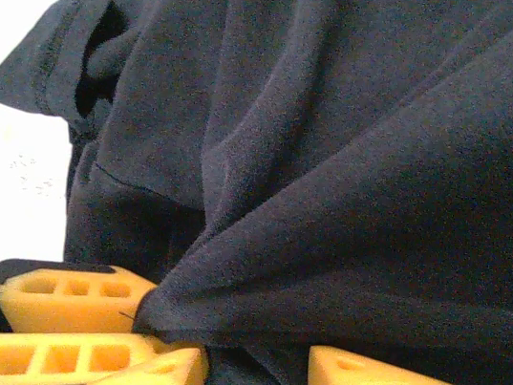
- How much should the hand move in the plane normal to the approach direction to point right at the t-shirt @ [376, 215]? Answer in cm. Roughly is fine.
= right by 3, up by 3
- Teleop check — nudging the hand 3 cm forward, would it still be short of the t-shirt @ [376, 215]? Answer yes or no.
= No
